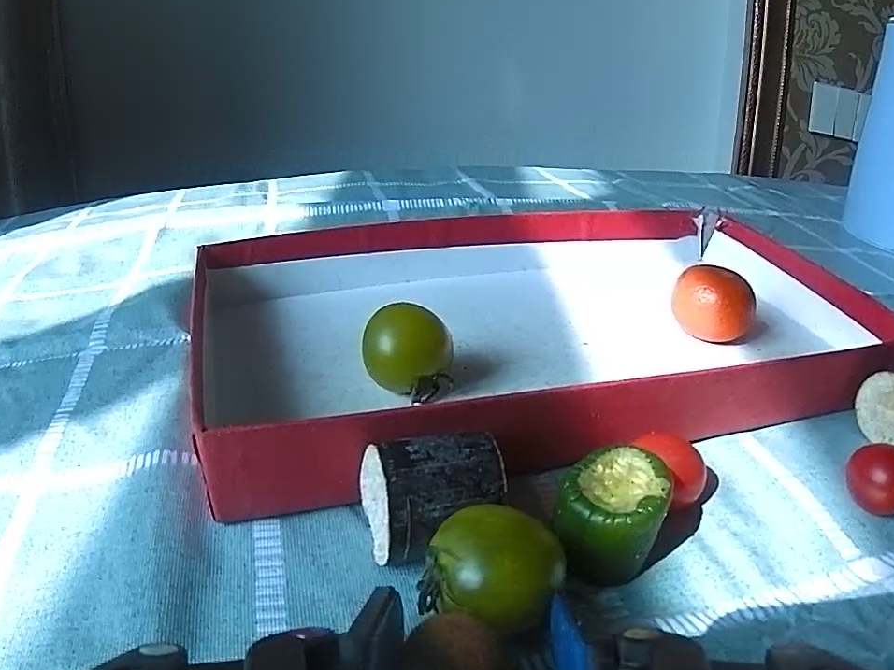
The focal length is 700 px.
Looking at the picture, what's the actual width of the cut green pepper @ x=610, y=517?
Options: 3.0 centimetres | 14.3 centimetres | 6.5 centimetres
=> 3.0 centimetres
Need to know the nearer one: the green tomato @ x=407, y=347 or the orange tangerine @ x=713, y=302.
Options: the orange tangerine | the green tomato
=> the green tomato
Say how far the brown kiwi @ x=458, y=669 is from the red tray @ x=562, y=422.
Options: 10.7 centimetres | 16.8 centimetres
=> 10.7 centimetres
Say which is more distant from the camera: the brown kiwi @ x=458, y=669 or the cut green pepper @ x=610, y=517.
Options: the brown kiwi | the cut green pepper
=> the cut green pepper
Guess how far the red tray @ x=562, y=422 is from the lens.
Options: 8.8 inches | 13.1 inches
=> 8.8 inches
